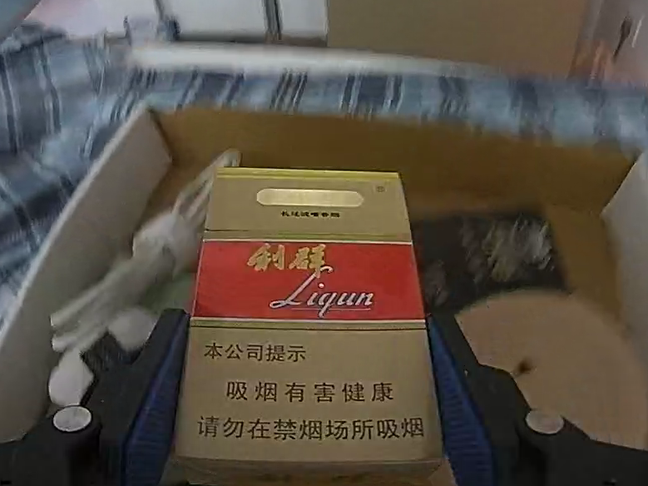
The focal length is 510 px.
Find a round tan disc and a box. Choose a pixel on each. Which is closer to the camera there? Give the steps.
Round tan disc: at (569, 356), depth ≈ 14.3 cm
Box: at (305, 368), depth ≈ 10.5 cm
Depths: 10.5 < 14.3
Answer: box
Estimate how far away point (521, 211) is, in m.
0.206
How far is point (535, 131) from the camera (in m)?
0.270
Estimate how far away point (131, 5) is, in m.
1.671
